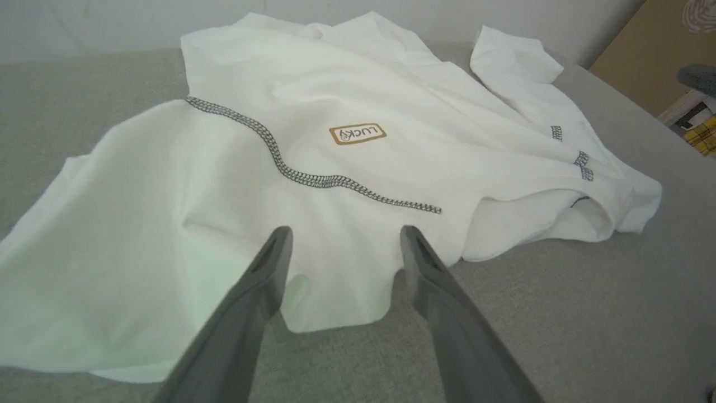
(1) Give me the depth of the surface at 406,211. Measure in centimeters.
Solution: Approx. 16.6 centimeters
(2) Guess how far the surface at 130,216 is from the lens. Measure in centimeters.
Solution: Approx. 12.4 centimeters
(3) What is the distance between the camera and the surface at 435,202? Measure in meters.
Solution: Approx. 0.180 meters
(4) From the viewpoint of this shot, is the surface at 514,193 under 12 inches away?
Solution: Yes
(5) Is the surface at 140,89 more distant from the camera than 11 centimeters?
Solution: Yes
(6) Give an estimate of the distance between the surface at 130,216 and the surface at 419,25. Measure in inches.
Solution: Approx. 23.6 inches
